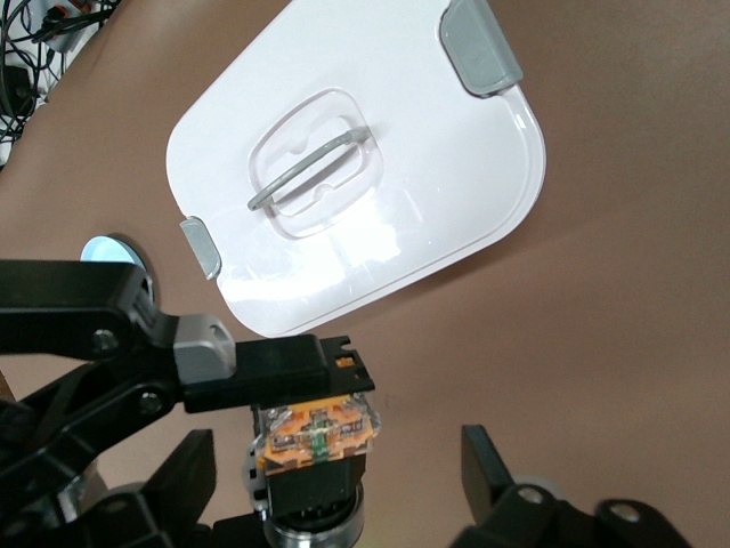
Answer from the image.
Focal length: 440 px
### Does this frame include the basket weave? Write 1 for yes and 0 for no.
0

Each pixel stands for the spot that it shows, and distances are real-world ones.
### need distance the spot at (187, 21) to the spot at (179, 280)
37.3 centimetres

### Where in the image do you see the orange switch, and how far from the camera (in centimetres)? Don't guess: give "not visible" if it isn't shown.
(317, 430), 15.6 centimetres

